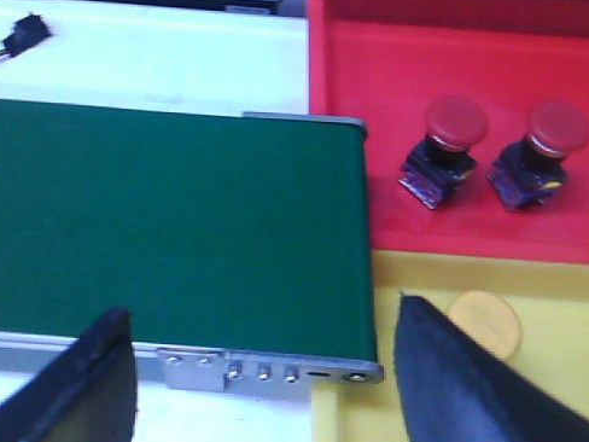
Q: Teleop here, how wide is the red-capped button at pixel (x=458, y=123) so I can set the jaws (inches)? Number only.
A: 1.4
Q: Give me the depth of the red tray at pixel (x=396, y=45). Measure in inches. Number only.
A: 19.9
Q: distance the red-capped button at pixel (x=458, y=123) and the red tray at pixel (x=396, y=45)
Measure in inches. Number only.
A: 6.5
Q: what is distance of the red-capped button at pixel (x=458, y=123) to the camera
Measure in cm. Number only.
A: 36.4
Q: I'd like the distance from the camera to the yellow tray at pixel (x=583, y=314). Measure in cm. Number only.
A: 38.2
